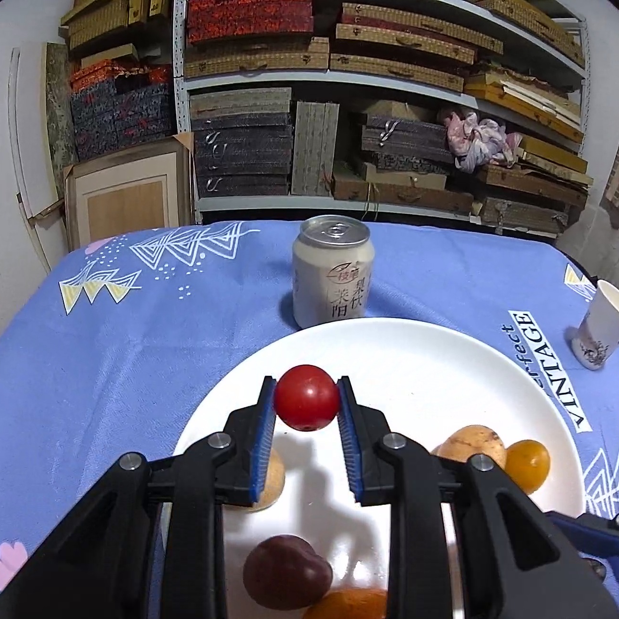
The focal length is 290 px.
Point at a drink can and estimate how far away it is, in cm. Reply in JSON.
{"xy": [334, 271], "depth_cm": 20.5}
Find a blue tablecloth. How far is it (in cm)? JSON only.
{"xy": [118, 343], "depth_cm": 23.4}
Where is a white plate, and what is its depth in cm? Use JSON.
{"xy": [405, 352], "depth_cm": 21.1}
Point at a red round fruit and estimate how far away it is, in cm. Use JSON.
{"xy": [306, 397], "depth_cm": 10.4}
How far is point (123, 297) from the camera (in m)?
0.282
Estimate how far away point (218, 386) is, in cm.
16.8
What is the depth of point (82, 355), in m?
0.218
